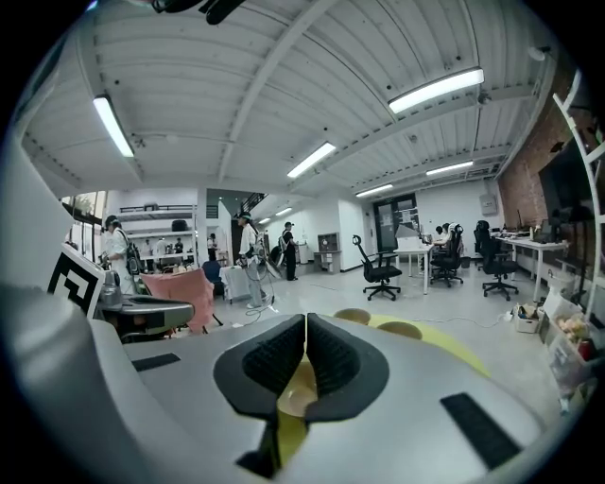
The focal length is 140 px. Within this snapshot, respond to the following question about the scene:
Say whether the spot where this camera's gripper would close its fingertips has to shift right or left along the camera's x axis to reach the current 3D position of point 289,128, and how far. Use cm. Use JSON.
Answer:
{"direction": "left", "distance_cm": 25.9}

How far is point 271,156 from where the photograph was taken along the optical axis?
9.035 ft

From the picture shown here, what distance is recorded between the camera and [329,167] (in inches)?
120.32

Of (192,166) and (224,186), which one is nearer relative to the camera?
(192,166)

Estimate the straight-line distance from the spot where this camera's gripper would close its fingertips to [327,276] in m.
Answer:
4.216

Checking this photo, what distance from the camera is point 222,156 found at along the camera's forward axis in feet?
8.001

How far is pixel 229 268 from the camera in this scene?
2.546 meters

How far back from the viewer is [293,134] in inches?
85.58

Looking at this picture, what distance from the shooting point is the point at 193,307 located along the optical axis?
16.8 centimetres

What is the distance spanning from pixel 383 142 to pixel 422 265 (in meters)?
3.062

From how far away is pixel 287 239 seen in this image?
408.5cm

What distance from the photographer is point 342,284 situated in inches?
129.06

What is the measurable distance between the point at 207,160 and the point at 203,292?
9.140 ft

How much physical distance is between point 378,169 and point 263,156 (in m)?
3.097

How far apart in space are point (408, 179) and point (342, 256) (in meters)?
3.313

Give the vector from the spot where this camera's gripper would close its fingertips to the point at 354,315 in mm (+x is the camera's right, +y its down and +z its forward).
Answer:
(174, 190, 338)

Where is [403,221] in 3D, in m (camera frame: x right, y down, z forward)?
(3.433, -0.789, 4.455)

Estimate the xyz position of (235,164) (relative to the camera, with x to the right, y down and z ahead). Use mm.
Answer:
(-1592, -1805, 2837)

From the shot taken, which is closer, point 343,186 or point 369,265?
point 369,265

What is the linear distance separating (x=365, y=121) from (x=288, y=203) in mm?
4140

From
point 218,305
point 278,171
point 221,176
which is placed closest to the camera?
point 218,305

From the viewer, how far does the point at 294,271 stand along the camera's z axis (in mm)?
4221

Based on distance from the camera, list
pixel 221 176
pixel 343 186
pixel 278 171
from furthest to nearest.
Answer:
pixel 343 186, pixel 278 171, pixel 221 176

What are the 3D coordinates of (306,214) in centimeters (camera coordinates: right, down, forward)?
(4.2, -117.1, 552.6)

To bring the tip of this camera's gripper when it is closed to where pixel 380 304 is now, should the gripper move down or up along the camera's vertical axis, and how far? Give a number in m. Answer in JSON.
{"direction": "down", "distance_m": 0.887}

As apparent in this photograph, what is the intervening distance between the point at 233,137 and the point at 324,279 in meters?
3.756
